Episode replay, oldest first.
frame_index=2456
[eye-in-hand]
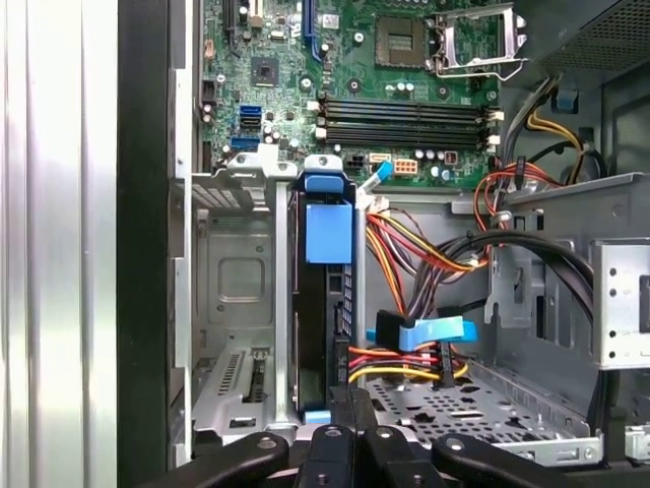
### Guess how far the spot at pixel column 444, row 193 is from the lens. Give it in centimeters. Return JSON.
{"result_cm": 34.8}

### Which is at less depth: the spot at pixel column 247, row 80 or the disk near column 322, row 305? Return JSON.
{"result": "disk near column 322, row 305"}

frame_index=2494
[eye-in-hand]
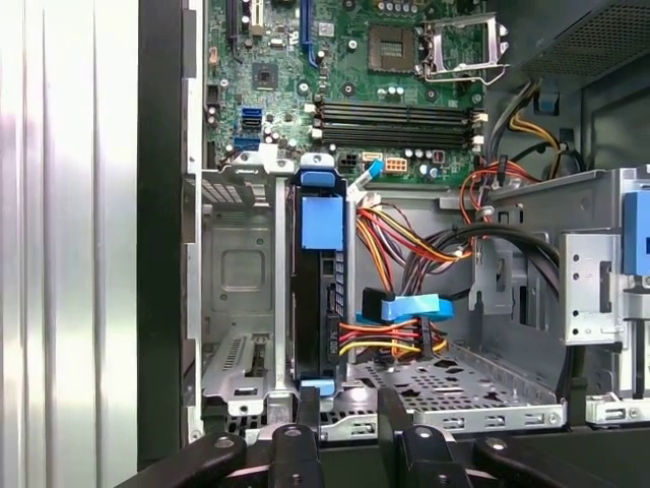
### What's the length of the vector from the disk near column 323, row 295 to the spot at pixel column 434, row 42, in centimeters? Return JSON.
{"result_cm": 27.5}

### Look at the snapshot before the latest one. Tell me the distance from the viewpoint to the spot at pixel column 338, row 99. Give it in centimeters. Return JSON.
{"result_cm": 32.0}

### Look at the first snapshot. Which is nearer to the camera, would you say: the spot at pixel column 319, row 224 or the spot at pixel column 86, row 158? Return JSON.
{"result": "spot at pixel column 319, row 224"}

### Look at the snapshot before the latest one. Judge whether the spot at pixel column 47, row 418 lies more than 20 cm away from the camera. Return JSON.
{"result": true}

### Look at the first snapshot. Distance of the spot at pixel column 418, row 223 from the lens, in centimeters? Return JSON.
{"result_cm": 34.8}

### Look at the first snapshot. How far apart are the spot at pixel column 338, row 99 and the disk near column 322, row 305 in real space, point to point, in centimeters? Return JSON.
{"result_cm": 19.9}

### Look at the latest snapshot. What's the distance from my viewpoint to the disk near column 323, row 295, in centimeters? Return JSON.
{"result_cm": 21.0}

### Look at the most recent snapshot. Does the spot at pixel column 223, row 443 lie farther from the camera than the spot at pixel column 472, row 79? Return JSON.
{"result": false}

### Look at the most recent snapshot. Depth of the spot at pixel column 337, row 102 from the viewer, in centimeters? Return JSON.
{"result_cm": 34.3}

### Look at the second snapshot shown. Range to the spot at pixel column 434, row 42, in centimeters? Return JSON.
{"result_cm": 35.7}

